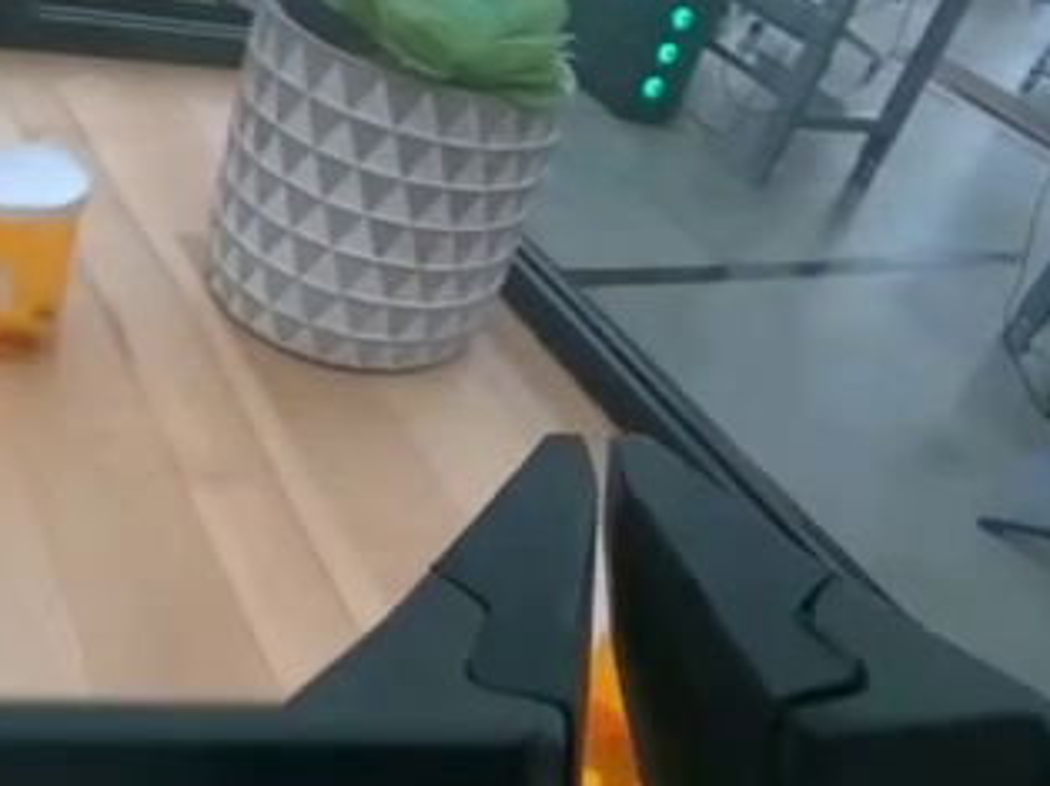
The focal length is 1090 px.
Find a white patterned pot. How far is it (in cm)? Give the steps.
Pixel: (379, 168)
Endpoints: (226, 153), (508, 269)
Size in pixels = √((508 - 226)² + (269 - 153)²) = 305 px
Actual size ≈ 12.2 cm
Distance = focal length × actual size / size in pixels = 1090 × 12.2 / 305 = 43.6 cm
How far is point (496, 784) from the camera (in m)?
0.035
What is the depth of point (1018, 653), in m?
1.977
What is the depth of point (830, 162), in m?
4.026
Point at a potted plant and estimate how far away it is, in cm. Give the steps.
Pixel: (402, 95)
Endpoints: (242, 76), (553, 137)
Size in pixels = √((553 - 242)² + (137 - 76)²) = 317 px
Actual size ≈ 12.2 cm
Distance = focal length × actual size / size in pixels = 1090 × 12.2 / 317 = 41.9 cm
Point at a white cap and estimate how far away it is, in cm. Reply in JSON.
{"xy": [15, 178], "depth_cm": 36.3}
